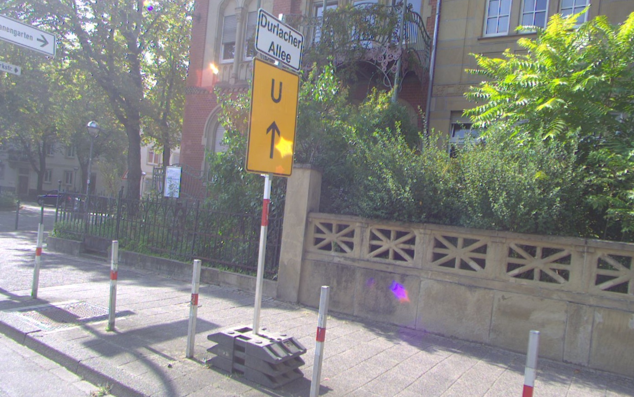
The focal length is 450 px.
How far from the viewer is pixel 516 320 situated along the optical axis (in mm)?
5257

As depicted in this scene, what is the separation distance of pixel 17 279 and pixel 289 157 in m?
5.72

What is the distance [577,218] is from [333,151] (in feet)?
12.4

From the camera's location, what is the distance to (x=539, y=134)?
5444mm

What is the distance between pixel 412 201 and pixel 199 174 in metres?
9.01

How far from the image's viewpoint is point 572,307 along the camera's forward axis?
498 cm

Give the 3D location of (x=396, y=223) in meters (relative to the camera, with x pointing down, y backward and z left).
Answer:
(0.33, -6.10, -1.07)

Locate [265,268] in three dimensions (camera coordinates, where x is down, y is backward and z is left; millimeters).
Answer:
(1116, -7404, 854)

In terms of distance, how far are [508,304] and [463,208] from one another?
4.09ft

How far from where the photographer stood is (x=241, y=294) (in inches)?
281

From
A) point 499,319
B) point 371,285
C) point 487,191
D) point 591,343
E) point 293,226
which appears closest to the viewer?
point 591,343

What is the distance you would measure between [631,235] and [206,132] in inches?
530

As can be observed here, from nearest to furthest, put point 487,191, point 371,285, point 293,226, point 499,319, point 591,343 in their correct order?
point 591,343 → point 499,319 → point 487,191 → point 371,285 → point 293,226

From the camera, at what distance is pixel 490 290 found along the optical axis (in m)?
5.45

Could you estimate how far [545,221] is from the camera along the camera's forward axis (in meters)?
5.11

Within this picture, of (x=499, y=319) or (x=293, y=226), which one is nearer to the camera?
(x=499, y=319)

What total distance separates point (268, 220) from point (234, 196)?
4.05 ft

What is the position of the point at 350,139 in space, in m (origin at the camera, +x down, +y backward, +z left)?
(-0.91, -7.34, -0.54)

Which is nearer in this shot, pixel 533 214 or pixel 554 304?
pixel 554 304

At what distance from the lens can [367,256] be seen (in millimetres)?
6355

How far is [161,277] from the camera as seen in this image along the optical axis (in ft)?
26.8

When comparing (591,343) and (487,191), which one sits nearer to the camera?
(591,343)

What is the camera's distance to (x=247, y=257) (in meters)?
7.84
